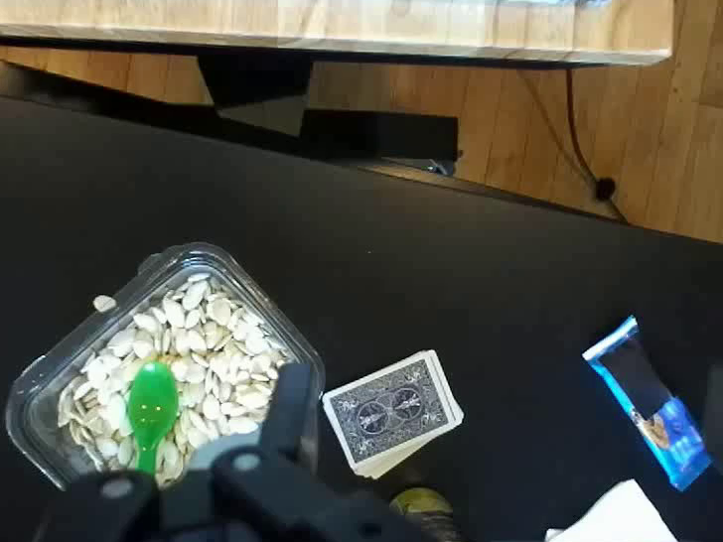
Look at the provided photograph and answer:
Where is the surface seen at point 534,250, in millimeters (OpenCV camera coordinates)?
(136, -16, 572)

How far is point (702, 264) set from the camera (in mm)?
588

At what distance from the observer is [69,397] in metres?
0.504

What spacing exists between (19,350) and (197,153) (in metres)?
0.193

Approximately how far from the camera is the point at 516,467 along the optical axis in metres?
0.577

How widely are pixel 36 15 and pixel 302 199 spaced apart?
0.710ft

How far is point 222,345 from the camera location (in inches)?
19.70

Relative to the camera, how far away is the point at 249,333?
1.645 ft

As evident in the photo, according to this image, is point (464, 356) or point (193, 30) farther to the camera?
point (464, 356)

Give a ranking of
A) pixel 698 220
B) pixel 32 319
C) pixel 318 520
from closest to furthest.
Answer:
1. pixel 318 520
2. pixel 32 319
3. pixel 698 220

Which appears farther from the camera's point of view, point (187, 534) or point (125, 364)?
point (125, 364)

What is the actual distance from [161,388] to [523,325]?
10.96 inches

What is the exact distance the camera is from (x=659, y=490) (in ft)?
1.936

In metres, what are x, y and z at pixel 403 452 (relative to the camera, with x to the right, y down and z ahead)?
(0.033, 0.141, 0.557)

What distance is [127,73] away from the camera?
50.14 inches

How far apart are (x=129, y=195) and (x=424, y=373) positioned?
0.256 m

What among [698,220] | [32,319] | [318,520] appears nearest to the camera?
[318,520]

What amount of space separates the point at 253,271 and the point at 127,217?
9.8 centimetres

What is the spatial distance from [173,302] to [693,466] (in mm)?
433

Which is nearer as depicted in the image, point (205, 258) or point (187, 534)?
point (187, 534)

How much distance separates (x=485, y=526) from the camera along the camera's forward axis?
0.576 metres

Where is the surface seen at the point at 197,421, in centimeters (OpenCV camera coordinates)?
(-11.3, 10.4, 50.0)

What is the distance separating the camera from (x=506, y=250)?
0.570 m
